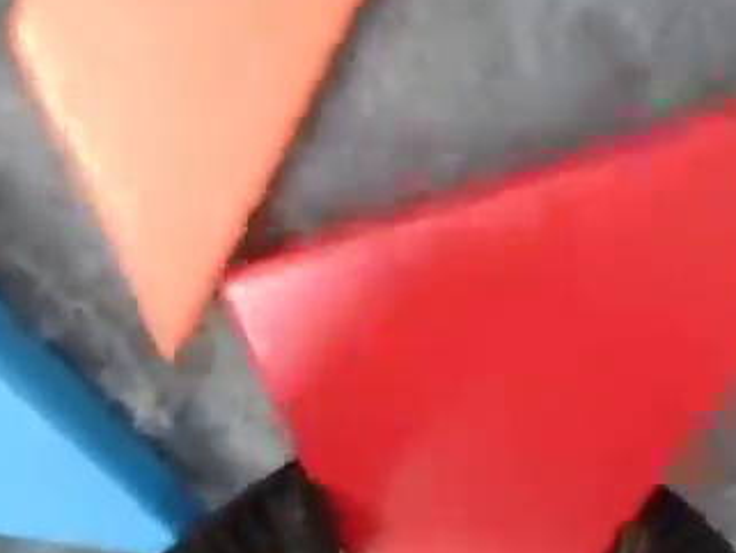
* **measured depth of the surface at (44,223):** 113mm.
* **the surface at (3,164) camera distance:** 111mm.
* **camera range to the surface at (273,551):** 108mm.
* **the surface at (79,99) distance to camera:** 101mm.
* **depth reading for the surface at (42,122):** 108mm.
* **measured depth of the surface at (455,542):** 113mm.
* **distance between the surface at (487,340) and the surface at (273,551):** 32mm.
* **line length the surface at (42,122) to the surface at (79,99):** 9mm.
